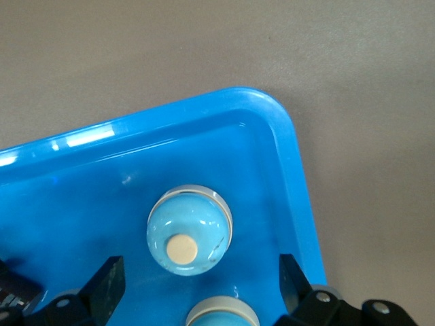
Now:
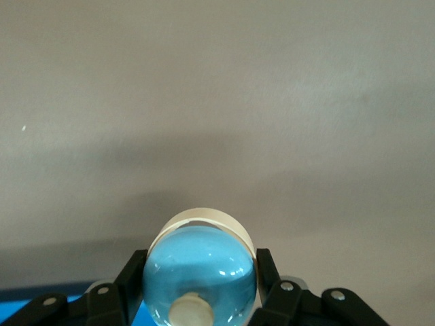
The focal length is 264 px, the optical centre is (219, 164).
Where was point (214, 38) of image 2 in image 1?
out of view
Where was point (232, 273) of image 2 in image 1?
moved
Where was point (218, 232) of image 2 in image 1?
moved
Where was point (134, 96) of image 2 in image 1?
out of view
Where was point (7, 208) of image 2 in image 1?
[25, 24]
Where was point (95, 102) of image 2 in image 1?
out of view
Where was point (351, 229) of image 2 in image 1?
out of view
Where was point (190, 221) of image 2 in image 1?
moved
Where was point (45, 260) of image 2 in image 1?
[87, 95]
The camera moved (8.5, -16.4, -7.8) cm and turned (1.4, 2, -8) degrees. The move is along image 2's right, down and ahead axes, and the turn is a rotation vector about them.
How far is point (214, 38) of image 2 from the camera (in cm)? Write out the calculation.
Match in image 1: out of view, so can't triangulate
Depth ~ 24.1 cm
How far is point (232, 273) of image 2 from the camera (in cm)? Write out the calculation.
Match in image 1: it moved, so can't triangulate
Depth ~ 11.9 cm
